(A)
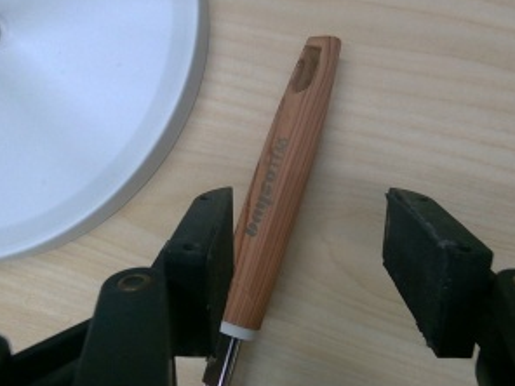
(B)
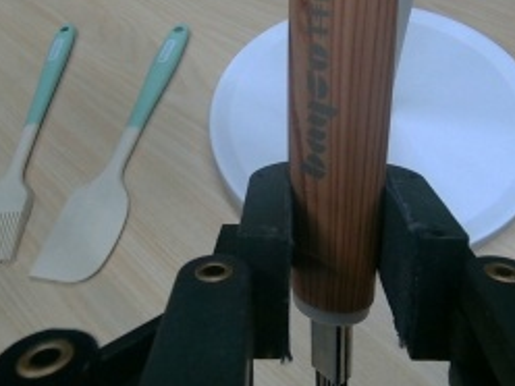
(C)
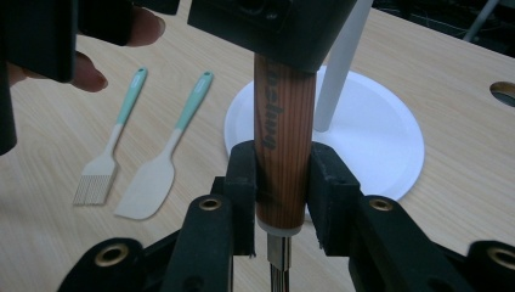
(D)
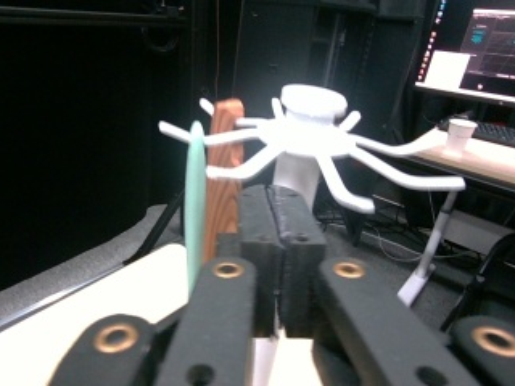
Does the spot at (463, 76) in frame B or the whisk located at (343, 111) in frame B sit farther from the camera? the spot at (463, 76) in frame B
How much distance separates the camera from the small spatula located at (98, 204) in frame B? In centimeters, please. 27.7 cm
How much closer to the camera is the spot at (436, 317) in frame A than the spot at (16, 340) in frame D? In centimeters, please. 42.6 cm
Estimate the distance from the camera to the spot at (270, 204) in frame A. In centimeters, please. 13.7 cm
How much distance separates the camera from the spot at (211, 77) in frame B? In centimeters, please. 32.5 cm
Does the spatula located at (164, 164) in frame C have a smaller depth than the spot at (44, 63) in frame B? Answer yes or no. yes
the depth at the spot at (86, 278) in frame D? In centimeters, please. 139.4 cm
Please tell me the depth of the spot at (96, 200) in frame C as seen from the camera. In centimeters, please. 24.6 cm
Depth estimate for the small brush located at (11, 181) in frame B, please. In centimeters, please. 28.7 cm
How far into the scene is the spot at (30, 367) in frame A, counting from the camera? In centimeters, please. 6.3 cm
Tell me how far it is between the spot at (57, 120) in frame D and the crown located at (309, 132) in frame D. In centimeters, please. 131.0 cm
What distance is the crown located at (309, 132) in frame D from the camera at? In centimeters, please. 13.4 cm
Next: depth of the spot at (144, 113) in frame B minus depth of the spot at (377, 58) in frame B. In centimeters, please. 23.8 cm
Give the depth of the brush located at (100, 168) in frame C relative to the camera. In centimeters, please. 26.4 cm
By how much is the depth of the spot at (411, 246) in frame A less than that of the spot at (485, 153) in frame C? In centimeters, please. 18.9 cm
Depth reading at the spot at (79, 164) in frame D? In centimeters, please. 133.5 cm
